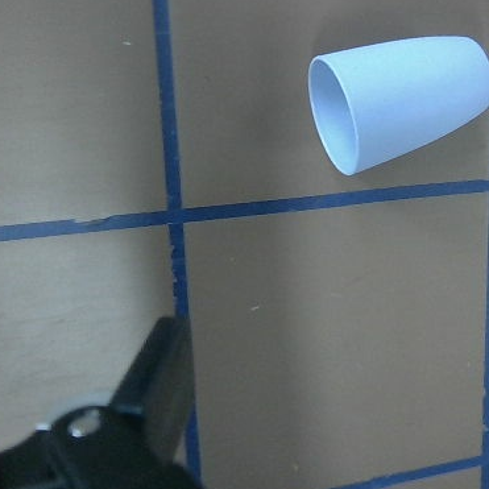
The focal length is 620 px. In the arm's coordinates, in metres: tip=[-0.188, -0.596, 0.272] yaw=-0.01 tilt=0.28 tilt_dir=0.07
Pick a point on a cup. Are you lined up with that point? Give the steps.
Cup: pixel (389, 96)
Where the gripper would land: (247, 166)
Error right in the picture ≈ 0.078 m
Error up in the picture ≈ 0.049 m
Picture right, in the arm's axes = (cos(yaw), sin(yaw)) = (cos(-0.01), sin(-0.01)) = (1.000, -0.010)
Picture up, in the arm's axes = (-sin(yaw), cos(yaw)) = (0.010, 1.000)
Move = error right * picture right + error up * picture up = 0.078 * (1.000, -0.010) + 0.049 * (0.010, 1.000) = (0.078, 0.048) m
Target = tip + move = (-0.188, -0.596) + (0.078, 0.048) = (-0.110, -0.548) m
Length of the move = sqrt(0.078^2 + 0.048^2) = 0.092 m
Lined up (within 0.02 m)? 0.092 >= 0.02, so no
